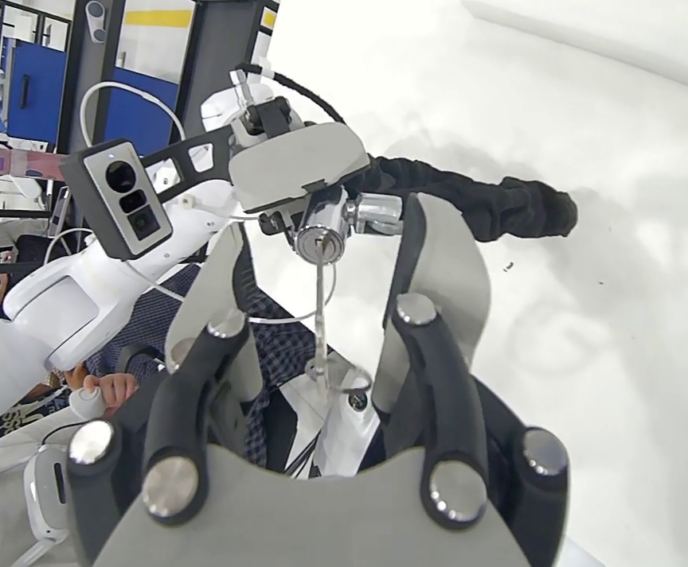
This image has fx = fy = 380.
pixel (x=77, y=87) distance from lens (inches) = 36.8
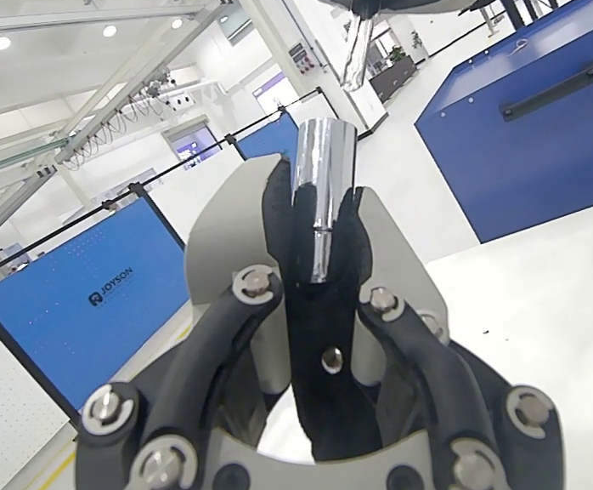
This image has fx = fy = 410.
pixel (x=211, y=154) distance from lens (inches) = 177.9
